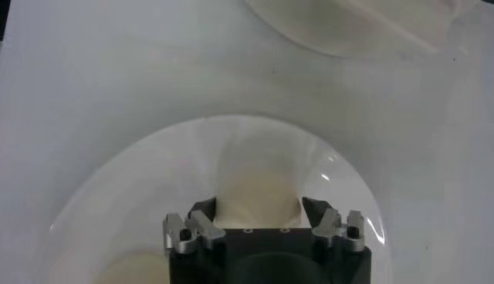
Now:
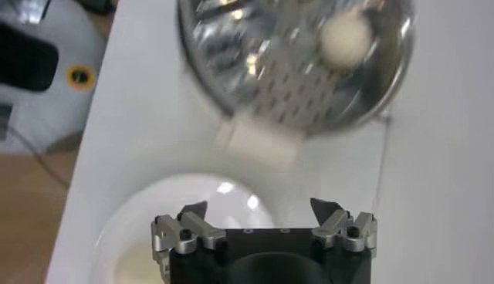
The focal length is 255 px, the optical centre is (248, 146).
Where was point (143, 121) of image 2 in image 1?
[129, 13]
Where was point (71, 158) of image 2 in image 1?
hidden
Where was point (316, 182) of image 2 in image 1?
[439, 135]
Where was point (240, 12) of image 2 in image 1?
out of view
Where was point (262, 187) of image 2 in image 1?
[351, 144]
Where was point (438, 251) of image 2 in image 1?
out of view
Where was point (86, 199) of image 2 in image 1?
[23, 167]
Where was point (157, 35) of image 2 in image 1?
out of view
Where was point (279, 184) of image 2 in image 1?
[380, 137]
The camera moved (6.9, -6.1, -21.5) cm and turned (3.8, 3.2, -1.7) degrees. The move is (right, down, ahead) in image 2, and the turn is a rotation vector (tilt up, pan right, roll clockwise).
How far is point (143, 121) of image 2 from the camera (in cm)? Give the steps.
Match in image 1: (129, 13)
Lens distortion: small
With the camera's turn undone = (129, 13) rotated by (-3.8, -3.2, 1.7) degrees = (119, 27)
Parallax in y = 27 − 121 = -94 px
Pixels from centre = 27 − 146 = -119 px
Depth = (focal length × move down − pixels from centre × move ahead) ÷ parallax = (255 × (-6.1) − (-119) × (-21.5)) ÷ (-94) = (-1555.5 − 2558.5) ÷ (-94) = -4114 ÷ (-94) = 43.8 cm
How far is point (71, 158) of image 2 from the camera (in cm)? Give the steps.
Match in image 1: hidden, so can't triangulate
Depth by eye ≈ 108.9 cm
